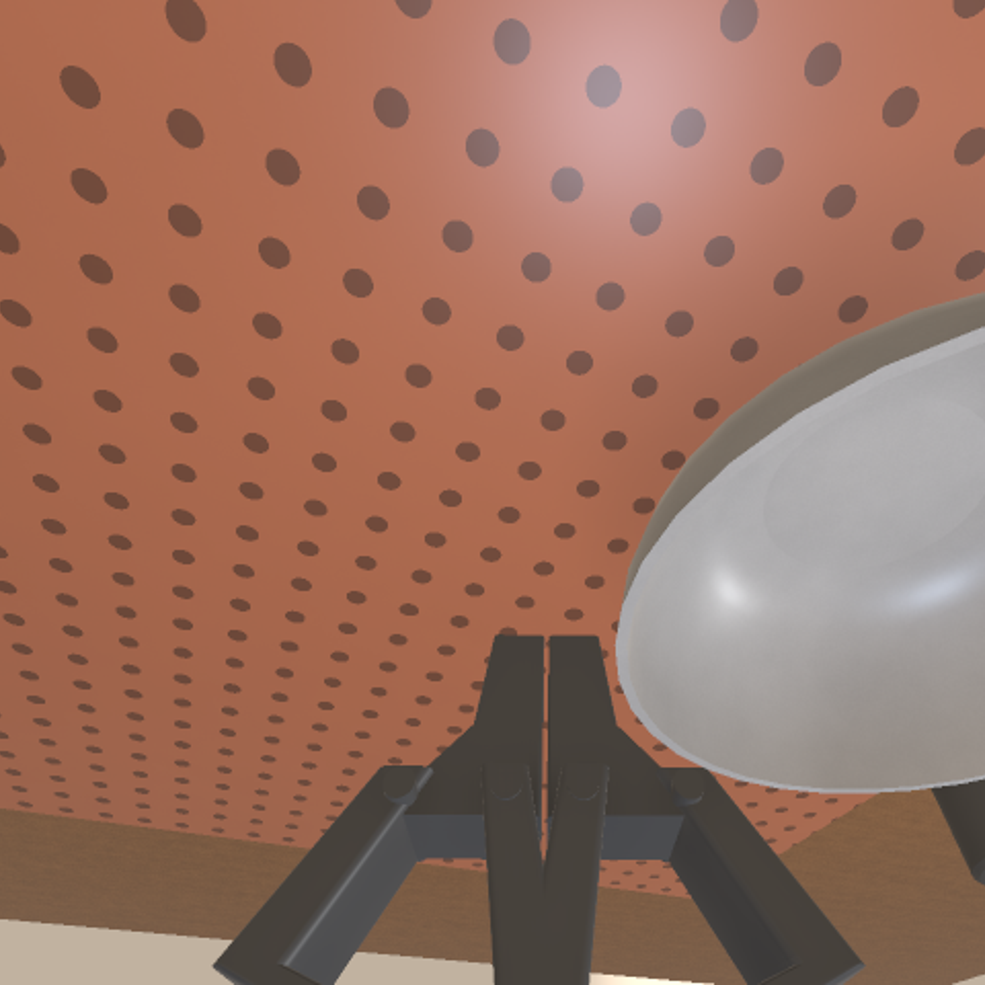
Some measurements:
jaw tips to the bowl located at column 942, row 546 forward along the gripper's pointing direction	8 cm.
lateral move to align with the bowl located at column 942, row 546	Right: 13 cm.
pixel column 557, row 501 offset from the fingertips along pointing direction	8 cm.
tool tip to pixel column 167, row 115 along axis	8 cm.
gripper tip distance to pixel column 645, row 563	3 cm.
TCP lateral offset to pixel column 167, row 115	Left: 8 cm.
